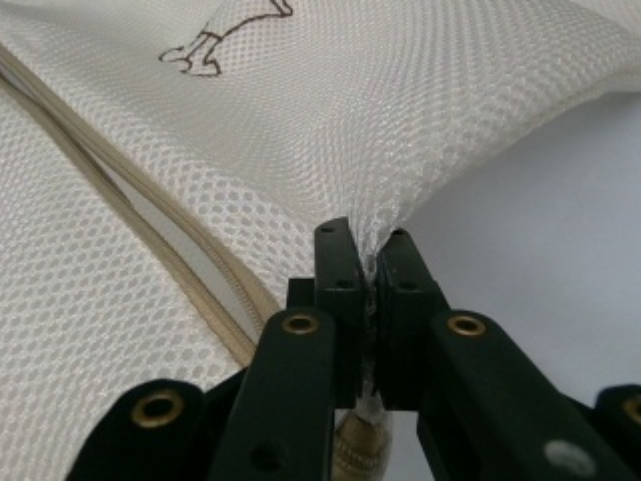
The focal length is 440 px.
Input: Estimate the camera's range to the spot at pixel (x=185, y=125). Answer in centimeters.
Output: 16.9 cm
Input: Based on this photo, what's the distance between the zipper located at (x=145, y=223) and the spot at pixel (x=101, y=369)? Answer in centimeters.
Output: 4.8 cm
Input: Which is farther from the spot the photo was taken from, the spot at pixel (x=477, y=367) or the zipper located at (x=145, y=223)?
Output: the zipper located at (x=145, y=223)
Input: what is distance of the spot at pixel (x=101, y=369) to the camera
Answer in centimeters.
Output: 11.1 cm
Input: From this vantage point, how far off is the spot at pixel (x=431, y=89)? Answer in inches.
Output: 5.3 in
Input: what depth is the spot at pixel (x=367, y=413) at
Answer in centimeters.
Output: 8.9 cm
